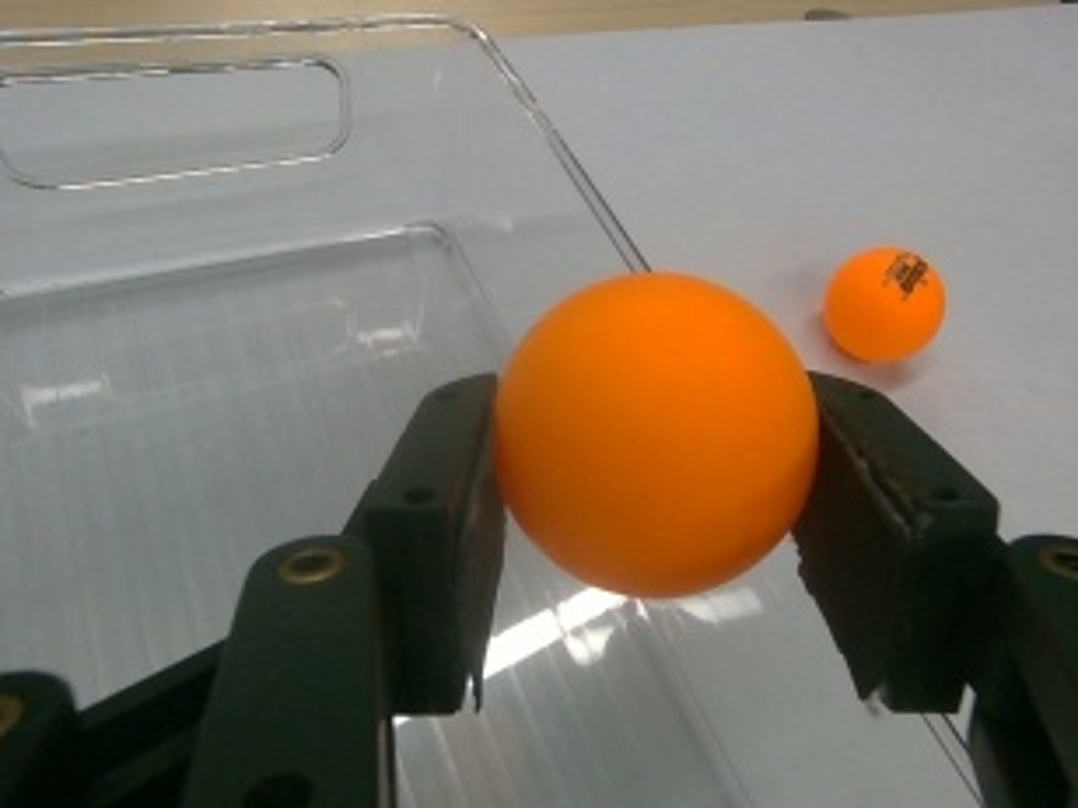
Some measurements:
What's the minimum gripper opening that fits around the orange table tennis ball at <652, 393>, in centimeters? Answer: 3.4
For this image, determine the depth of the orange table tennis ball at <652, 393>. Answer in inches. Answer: 2.9
